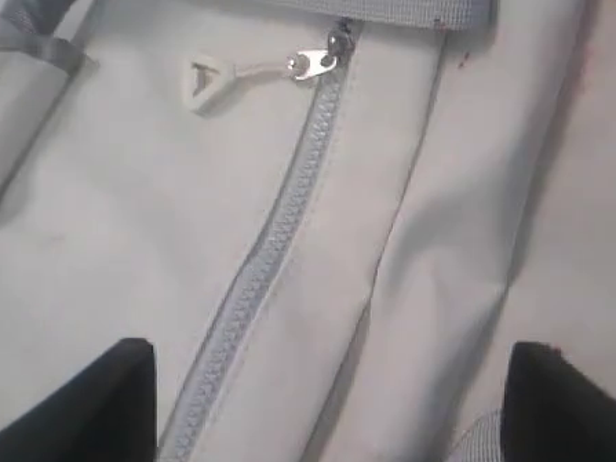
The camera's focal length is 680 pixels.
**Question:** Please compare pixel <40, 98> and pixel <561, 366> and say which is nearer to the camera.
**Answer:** Pixel <561, 366>

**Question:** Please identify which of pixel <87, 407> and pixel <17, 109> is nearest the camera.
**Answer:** Pixel <87, 407>

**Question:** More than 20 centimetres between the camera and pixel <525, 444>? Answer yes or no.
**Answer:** No

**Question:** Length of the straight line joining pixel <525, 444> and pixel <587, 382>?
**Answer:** ~1.6 centimetres

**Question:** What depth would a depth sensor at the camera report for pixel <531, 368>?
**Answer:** ~10.8 centimetres

